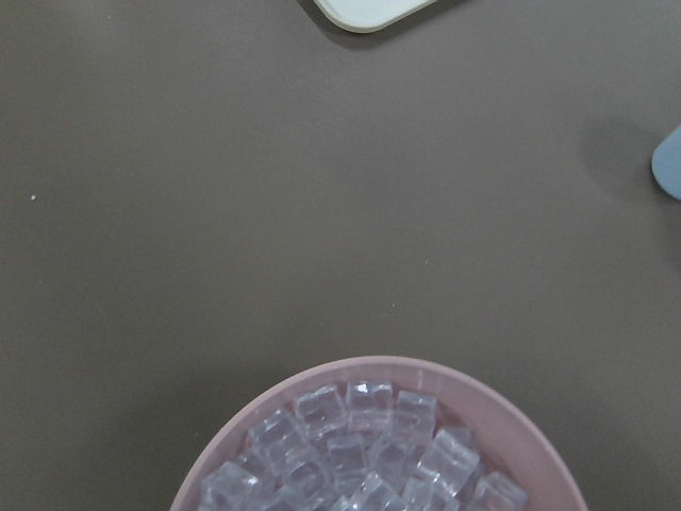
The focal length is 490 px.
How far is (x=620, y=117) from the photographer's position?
407 mm

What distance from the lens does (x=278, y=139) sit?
0.37m

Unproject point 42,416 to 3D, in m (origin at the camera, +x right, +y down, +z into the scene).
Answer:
(-0.181, 0.096, 0.298)

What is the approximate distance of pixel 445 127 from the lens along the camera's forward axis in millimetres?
386

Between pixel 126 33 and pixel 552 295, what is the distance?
37.4cm

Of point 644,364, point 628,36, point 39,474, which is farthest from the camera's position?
point 628,36

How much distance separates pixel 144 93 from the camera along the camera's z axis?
0.36 m

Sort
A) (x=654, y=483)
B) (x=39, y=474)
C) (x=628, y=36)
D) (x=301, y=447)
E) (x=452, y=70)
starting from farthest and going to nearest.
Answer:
(x=628, y=36) → (x=452, y=70) → (x=654, y=483) → (x=39, y=474) → (x=301, y=447)

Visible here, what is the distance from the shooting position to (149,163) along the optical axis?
0.35 metres

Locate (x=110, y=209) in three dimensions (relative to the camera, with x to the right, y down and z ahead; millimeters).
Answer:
(-158, -34, 338)

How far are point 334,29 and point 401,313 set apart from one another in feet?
0.77

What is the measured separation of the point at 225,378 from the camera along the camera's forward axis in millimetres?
316

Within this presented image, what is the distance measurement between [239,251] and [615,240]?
280 mm

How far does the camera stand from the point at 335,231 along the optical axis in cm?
35.1

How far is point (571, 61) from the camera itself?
16.45 inches

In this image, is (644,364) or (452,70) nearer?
(644,364)

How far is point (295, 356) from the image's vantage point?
1.064 ft

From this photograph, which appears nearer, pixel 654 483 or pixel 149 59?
pixel 654 483

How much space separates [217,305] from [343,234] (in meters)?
0.10

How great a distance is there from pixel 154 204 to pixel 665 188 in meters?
0.39

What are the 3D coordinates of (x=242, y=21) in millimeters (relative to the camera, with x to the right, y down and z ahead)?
(-78, -187, 391)

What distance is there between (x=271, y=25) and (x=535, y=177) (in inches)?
9.44
